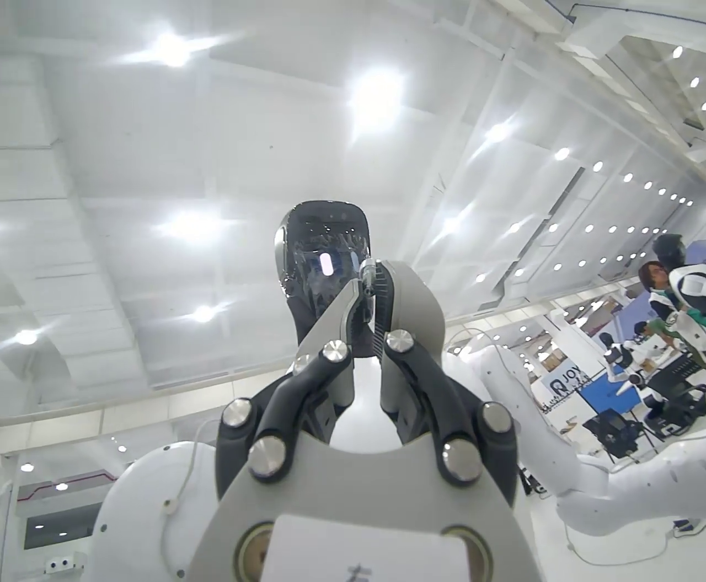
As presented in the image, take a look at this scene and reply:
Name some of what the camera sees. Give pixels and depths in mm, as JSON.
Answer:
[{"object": "ceiling lamps", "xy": [374, 102], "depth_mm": 3141}]

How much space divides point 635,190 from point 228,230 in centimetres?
847.1

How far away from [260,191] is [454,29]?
2.970 metres

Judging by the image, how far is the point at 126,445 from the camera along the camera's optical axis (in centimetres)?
401.7

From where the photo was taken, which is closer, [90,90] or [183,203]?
[90,90]

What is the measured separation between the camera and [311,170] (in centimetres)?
339.4

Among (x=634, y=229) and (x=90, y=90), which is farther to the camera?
(x=634, y=229)

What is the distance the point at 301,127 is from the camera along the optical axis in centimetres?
306.4

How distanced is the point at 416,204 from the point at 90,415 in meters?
6.249

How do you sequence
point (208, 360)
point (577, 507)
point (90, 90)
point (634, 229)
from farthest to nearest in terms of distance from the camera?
point (634, 229) → point (208, 360) → point (90, 90) → point (577, 507)

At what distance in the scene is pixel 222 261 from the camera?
3.687m

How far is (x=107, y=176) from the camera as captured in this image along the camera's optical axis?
8.804 ft

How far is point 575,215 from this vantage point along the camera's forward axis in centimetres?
562.6

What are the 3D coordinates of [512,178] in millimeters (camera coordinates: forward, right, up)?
(4496, 2627, 1690)

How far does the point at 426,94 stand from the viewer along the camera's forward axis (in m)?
3.281

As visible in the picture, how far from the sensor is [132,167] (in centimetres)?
272.9

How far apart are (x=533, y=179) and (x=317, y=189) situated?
3834 mm

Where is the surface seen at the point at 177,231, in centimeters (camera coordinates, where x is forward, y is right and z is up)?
(326.1, -233.1, 58.9)
